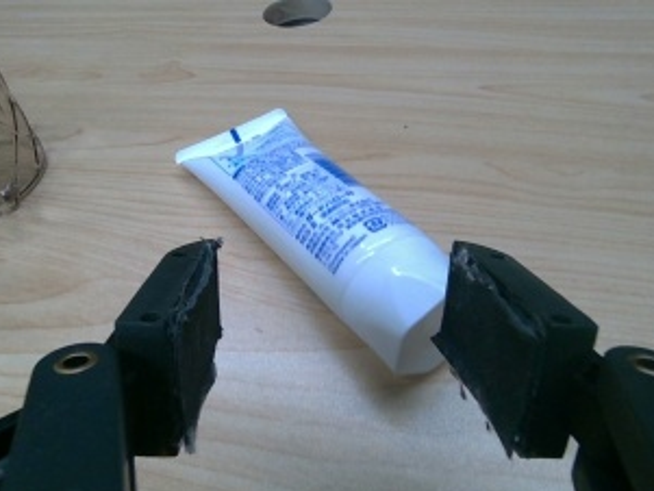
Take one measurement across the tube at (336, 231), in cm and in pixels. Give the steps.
Actual span ≈ 3.8 cm
Edge pixels: (297, 272), (372, 194)
Span in the image = √((372 − 297)² + (272 − 194)²) = 108 px
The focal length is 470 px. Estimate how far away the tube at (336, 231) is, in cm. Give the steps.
Distance = focal length × actual span / span in the image = 470 × 3.8 / 108 = 16.5 cm
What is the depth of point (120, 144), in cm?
26.2
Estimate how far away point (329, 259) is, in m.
0.15
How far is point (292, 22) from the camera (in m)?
0.34
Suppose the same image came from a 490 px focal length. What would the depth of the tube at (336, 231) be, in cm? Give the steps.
Distance = focal length × actual span / span in the image = 490 × 3.8 / 108 = 17.2 cm
